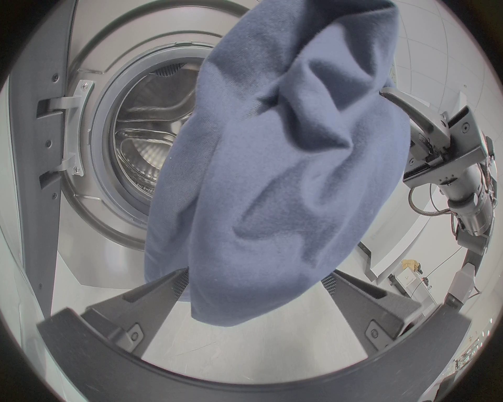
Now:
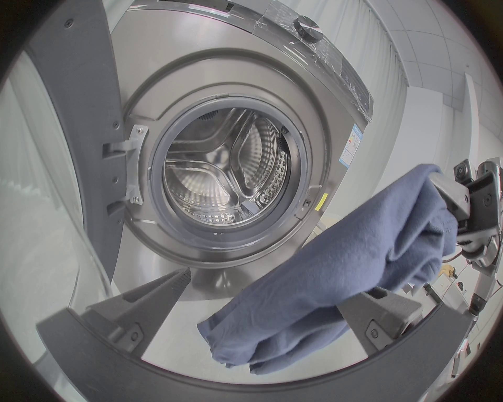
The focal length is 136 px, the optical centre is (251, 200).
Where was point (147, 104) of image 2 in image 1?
[97, 56]
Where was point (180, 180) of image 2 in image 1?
[141, 154]
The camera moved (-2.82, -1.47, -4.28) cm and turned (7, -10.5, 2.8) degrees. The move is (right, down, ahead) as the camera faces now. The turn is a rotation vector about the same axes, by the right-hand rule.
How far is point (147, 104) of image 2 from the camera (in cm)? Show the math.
Match in image 1: (97, 56)
Lens distortion: too large to triangulate
Estimated depth: about 14.0 cm
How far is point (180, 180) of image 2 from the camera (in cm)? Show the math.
Match in image 1: (141, 154)
Lens distortion: too large to triangulate
Estimated depth: about 48.6 cm
